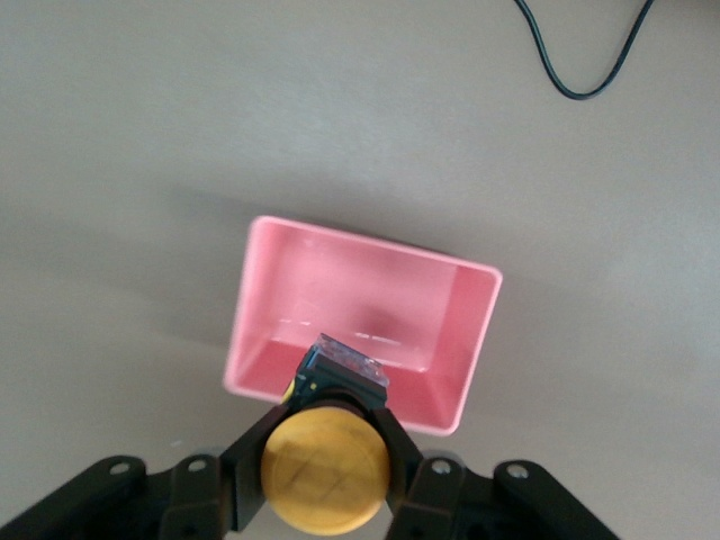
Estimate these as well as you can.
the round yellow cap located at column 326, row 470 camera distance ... 12.6 centimetres.
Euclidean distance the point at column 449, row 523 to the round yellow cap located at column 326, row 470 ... 4.6 centimetres.
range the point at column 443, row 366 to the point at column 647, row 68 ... 24.8 centimetres.
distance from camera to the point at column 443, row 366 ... 31.7 centimetres.
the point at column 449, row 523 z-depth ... 9.0 centimetres.
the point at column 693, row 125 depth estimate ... 30.1 centimetres.
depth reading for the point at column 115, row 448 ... 34.7 centimetres.
